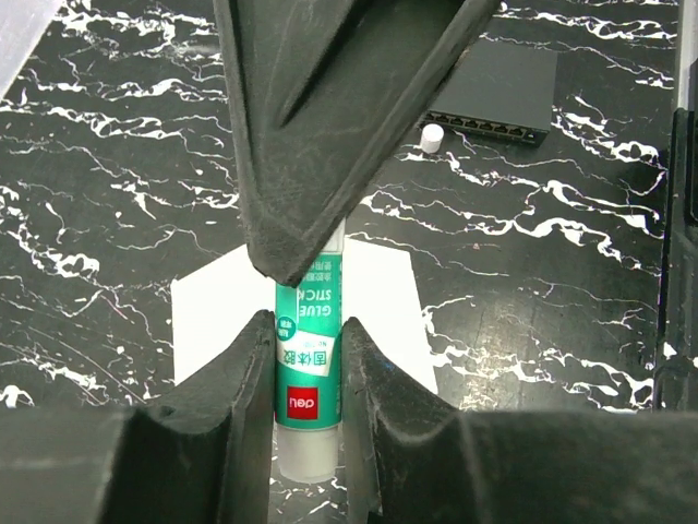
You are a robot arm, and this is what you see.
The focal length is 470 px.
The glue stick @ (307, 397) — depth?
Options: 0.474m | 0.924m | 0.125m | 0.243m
0.125m

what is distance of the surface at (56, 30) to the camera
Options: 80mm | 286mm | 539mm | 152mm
539mm

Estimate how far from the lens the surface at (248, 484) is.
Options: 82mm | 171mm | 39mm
82mm

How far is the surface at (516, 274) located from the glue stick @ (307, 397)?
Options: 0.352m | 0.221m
0.352m

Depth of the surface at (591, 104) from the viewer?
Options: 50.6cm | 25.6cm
50.6cm

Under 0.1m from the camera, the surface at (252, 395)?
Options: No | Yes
Yes

